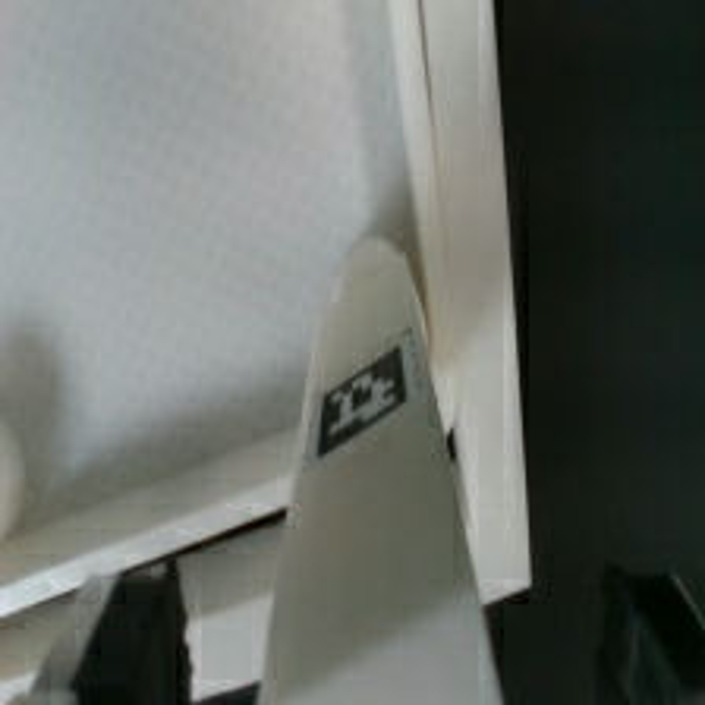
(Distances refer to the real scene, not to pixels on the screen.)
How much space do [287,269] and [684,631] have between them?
14.8cm

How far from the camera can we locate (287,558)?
0.081 metres

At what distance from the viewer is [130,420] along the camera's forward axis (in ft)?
0.670

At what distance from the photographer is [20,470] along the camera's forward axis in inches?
8.09

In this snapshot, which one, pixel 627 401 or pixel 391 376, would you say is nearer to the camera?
pixel 391 376

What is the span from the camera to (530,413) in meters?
0.208

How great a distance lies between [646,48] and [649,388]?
7.7cm

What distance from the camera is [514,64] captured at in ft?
0.597

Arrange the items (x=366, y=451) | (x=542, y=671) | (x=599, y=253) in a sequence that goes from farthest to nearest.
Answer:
1. (x=542, y=671)
2. (x=599, y=253)
3. (x=366, y=451)

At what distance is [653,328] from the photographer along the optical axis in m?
0.202

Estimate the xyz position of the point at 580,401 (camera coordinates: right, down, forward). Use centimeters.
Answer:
(9.3, 1.3, 20.7)

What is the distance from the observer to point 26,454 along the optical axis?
0.676 feet

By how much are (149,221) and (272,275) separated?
0.156 ft

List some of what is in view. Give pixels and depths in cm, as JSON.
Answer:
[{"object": "leg", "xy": [363, 536], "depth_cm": 7.8}]

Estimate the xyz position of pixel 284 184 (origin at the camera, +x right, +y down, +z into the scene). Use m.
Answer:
(-0.028, -0.035, 0.189)

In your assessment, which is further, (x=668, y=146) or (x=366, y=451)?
(x=668, y=146)

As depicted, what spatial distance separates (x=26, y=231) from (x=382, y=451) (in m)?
0.167

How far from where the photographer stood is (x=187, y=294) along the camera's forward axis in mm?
196
